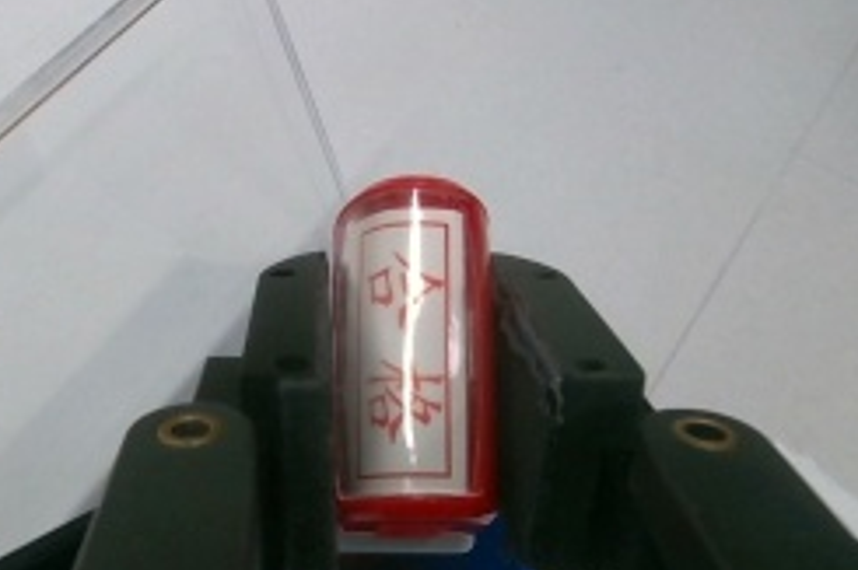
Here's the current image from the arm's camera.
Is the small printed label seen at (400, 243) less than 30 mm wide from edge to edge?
Yes.
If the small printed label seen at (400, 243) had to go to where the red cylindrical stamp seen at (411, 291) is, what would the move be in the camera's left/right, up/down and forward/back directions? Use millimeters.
Right by 1 mm / down by 7 mm / back by 1 mm.
